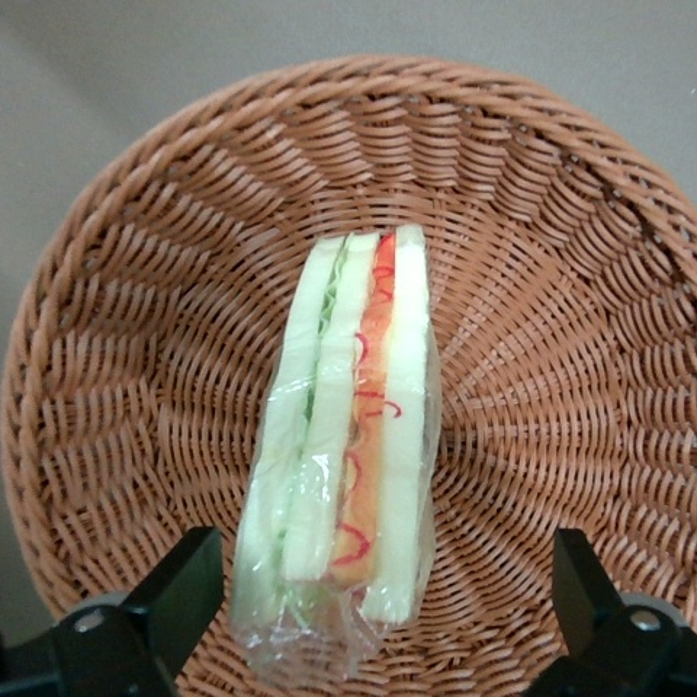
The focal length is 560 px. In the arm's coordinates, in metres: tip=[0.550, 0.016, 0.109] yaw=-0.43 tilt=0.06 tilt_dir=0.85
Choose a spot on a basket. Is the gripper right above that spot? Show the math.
Basket: at (606, 395)
Spot straight below the gripper: (391, 536)
Gap right in the image ≈ 0.094 m
Gap up in the image ≈ 0.023 m
Image right, in the arm's axes = (cos(yaw), sin(yaw)) = (cos(-0.43), sin(-0.43)) = (0.909, -0.417)
Image up, in the arm's axes = (-sin(yaw), cos(yaw)) = (0.417, 0.909)
Move = gap right × image right + gap up × image up = 0.094 × (0.909, -0.417) + 0.023 × (0.417, 0.909) = (0.095, -0.018) m
Target = tip + move = (0.550, 0.016) + (0.095, -0.018) = (0.645, -0.002) m
Distance to move = √(0.095² + (-0.018)²) = 0.097 m
Lined up (within 0.02 m)? 0.097 ≥ 0.02, so no
